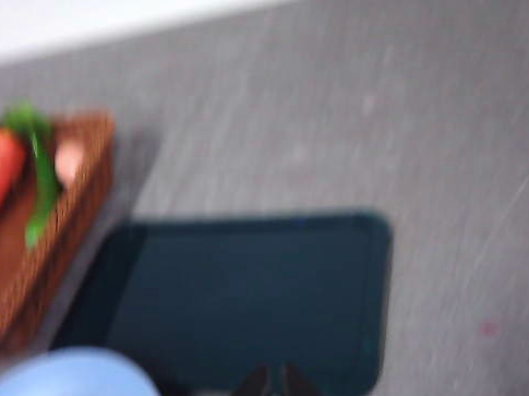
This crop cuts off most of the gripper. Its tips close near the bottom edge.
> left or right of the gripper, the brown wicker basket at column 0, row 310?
left
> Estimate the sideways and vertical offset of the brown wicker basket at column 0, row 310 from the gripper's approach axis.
left by 19.0 cm / down by 8.5 cm
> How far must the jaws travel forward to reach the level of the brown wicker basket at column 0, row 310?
20.5 cm
